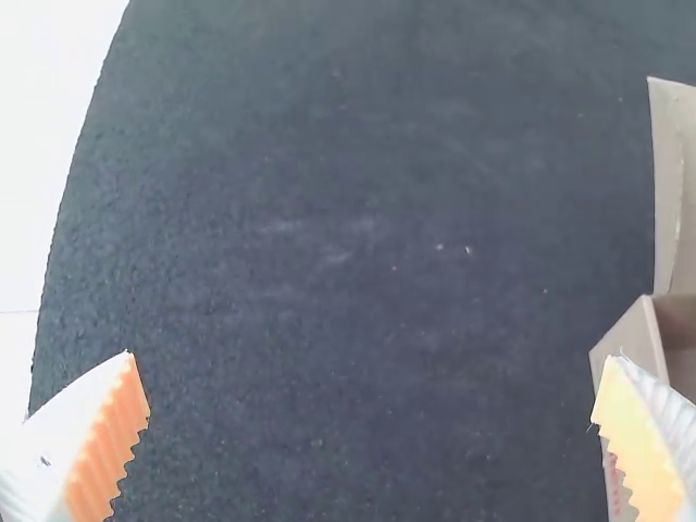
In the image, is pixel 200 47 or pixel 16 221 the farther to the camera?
pixel 200 47

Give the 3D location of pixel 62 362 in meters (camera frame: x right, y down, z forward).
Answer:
(-0.212, 0.062, 0.352)

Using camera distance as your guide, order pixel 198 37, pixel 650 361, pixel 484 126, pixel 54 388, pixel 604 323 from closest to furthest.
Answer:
pixel 650 361 → pixel 54 388 → pixel 604 323 → pixel 484 126 → pixel 198 37

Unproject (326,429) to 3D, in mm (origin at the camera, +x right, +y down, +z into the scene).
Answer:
(-29, 93, 347)

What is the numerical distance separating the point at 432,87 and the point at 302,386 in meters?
0.28

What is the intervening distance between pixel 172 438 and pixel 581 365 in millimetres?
268

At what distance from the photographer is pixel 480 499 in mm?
331

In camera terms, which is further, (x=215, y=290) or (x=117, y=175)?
(x=117, y=175)

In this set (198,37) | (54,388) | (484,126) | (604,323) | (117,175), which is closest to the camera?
(54,388)

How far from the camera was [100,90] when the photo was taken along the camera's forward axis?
18.85 inches

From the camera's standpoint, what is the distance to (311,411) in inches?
13.87

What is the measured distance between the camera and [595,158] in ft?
1.54

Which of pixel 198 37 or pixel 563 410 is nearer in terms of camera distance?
pixel 563 410

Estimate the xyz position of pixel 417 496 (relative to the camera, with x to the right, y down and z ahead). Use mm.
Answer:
(25, 132, 330)

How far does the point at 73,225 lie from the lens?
0.41 m

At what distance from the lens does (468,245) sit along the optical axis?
1.369 ft

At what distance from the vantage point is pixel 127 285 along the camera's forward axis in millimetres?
384

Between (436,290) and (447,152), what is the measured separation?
122mm

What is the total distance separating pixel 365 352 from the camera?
1.224 feet

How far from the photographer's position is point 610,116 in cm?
49.9

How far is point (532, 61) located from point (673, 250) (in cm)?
30.1

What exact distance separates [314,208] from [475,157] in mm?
134

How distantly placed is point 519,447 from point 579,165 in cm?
24.0
